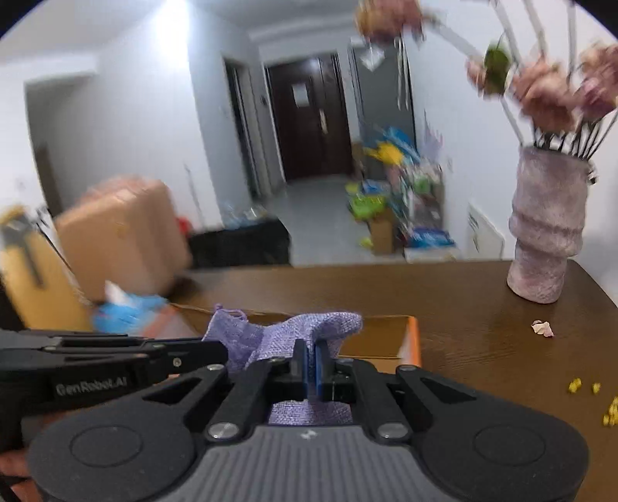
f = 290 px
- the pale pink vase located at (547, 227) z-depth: 11.3 in
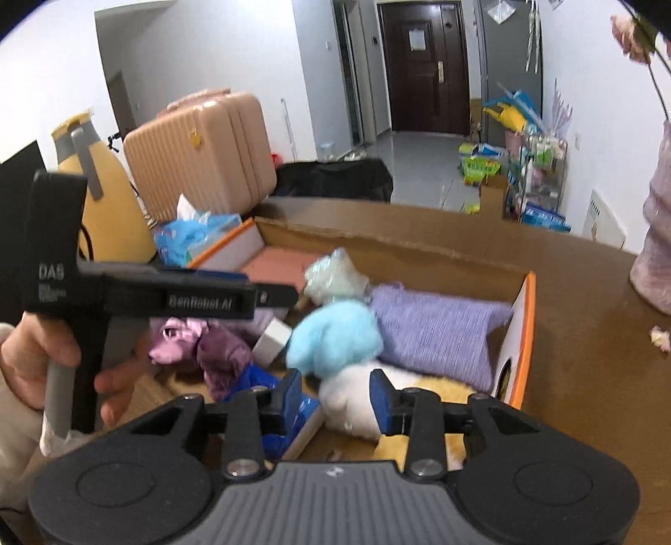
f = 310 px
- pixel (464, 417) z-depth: 3.2 in
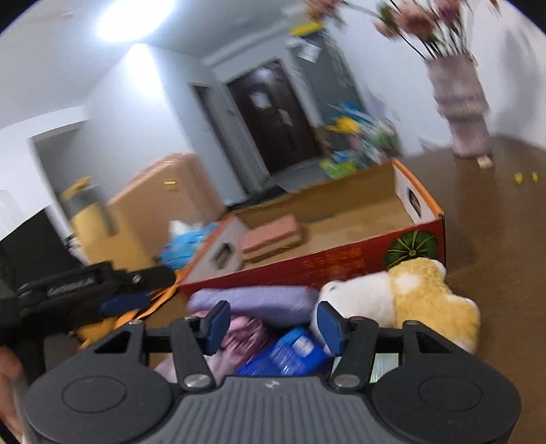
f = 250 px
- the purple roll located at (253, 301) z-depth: 9.1 in
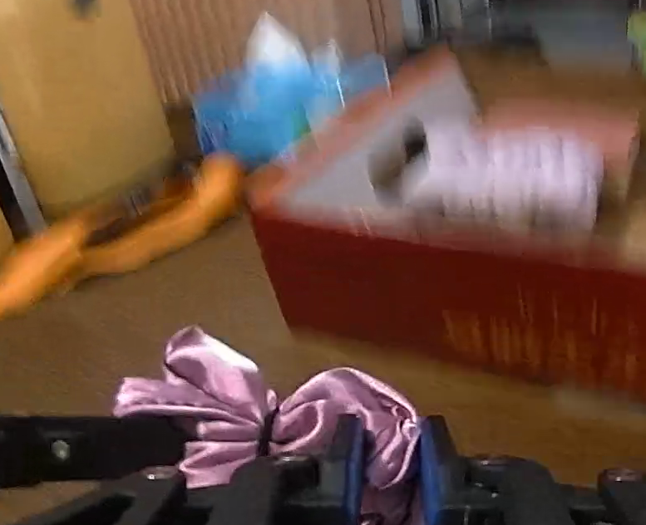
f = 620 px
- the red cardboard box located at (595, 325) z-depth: 7.6 in
